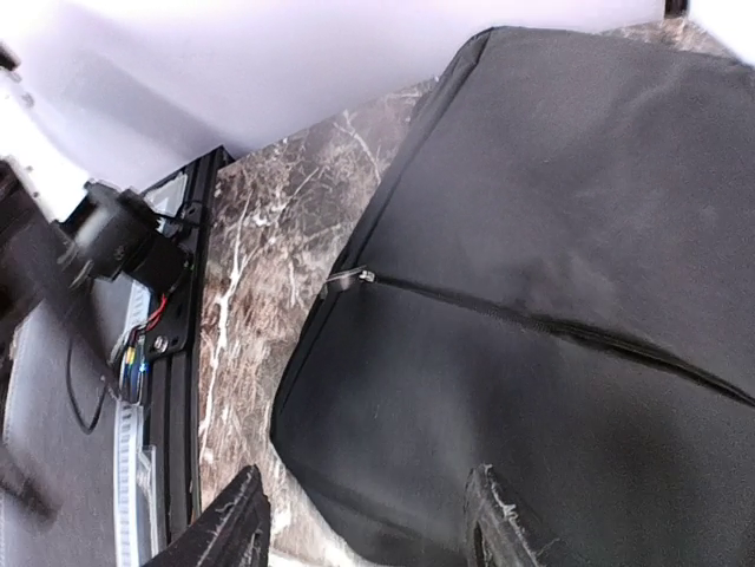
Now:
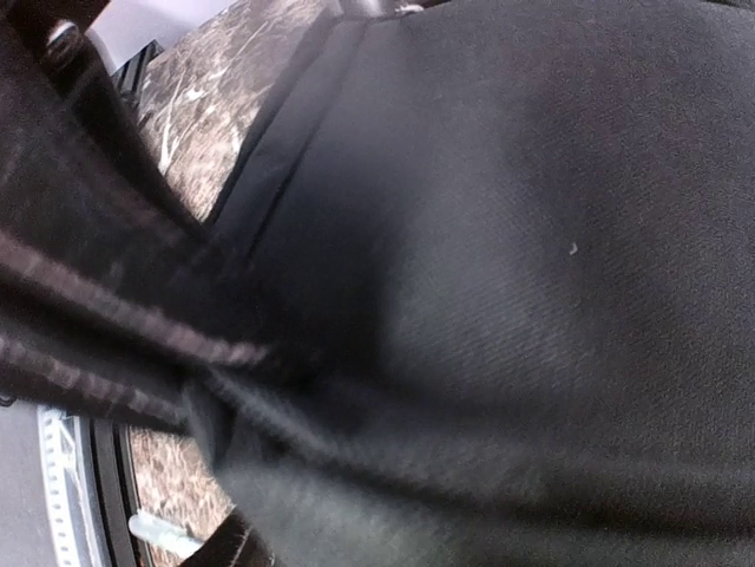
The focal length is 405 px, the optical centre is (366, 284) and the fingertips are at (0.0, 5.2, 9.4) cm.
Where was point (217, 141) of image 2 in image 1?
[278, 270]
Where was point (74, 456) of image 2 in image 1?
[149, 475]
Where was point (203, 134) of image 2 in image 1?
[267, 260]
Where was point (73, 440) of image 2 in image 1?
[149, 463]
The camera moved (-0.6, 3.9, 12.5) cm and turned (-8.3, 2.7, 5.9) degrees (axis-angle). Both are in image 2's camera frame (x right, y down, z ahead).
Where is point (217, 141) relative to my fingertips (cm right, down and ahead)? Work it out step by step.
Same point in image 1: (278, 270)
Lens distortion: too large to triangulate
Depth by eye ~ 25.1 cm
Right of the camera ~ -10.2 cm
Down from the camera ~ -9.7 cm
Offset = (right, down, depth) - fingertips = (-10.2, -9.7, 25.1) - (0.0, 5.2, 9.4) = (-10.2, -14.9, 15.7) cm
Between the fingers? no
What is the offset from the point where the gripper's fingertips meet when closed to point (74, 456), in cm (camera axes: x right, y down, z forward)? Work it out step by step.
Same point in image 1: (149, 475)
Lens distortion: too large to triangulate
Depth by eye ~ 21.2 cm
Right of the camera ~ -20.3 cm
Down from the camera ~ 11.9 cm
Offset = (right, down, depth) - fingertips = (-20.3, 11.9, 21.2) - (0.0, 5.2, 9.4) = (-20.3, 6.7, 11.8) cm
Between the fingers? no
